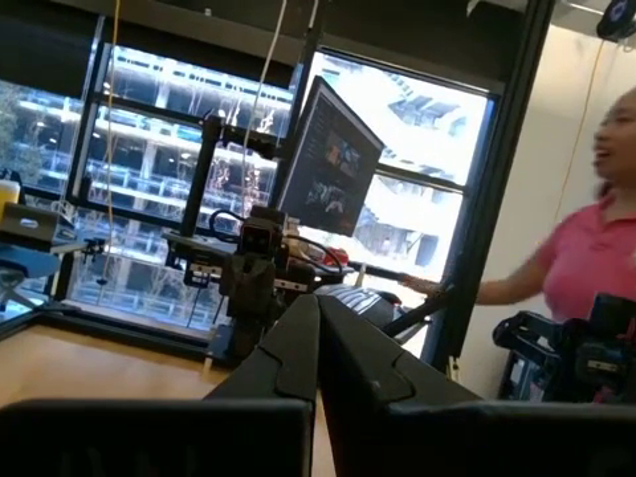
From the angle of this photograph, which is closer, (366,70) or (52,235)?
(52,235)

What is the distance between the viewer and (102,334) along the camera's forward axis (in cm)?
72.2

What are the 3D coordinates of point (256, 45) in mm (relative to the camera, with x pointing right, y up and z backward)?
(-435, 1344, -2970)

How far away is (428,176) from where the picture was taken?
3.305 meters

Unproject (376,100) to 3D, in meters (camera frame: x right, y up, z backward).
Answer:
(0.425, 1.021, -3.224)

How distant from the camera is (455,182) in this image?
3334 millimetres

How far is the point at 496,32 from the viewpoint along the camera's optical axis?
3139 millimetres

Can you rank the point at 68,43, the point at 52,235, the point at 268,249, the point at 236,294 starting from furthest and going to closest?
the point at 68,43 → the point at 52,235 → the point at 268,249 → the point at 236,294

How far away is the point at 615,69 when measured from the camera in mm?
2867

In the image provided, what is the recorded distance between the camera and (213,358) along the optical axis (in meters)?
0.727

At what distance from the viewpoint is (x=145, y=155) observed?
305.3cm

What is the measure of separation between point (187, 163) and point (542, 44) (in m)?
2.702

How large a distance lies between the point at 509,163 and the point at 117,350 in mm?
741

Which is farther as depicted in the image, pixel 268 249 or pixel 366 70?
pixel 366 70

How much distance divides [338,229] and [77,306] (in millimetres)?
853

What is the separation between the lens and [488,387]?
3.325m

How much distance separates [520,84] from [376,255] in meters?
2.570
